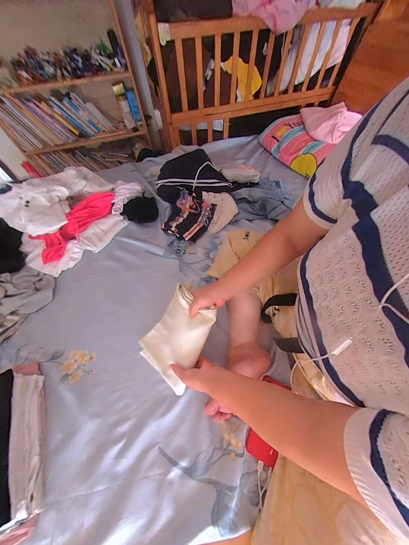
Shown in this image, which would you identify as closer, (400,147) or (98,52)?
(400,147)

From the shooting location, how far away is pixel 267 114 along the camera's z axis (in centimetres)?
105.7

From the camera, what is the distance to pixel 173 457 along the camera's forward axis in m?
0.408

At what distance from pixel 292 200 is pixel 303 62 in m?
0.808

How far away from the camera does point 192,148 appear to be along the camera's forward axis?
1.036m

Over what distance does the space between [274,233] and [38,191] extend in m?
0.807

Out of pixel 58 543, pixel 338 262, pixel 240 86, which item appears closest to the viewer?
pixel 338 262

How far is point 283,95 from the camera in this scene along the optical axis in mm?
1012

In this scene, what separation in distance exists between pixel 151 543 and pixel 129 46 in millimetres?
2392

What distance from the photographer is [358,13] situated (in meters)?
0.861

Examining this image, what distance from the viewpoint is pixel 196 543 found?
344 mm

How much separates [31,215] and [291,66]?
1.437 meters

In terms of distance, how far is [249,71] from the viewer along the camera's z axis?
0.891 m

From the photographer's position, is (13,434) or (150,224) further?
(150,224)

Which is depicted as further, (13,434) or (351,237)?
(13,434)

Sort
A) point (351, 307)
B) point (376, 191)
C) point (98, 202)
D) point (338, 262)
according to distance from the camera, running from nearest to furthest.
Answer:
point (376, 191)
point (351, 307)
point (338, 262)
point (98, 202)

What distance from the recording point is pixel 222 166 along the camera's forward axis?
0.973 metres

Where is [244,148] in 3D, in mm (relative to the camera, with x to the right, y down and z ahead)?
(239, -746, 1063)

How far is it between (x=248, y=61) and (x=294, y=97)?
0.332 metres

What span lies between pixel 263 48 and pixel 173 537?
1697 millimetres

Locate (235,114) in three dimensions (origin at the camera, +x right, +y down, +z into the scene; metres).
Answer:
(0.175, -0.887, 0.994)

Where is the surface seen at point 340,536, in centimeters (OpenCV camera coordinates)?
(19.8, 38.4, 25.7)

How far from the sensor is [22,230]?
62.5 centimetres
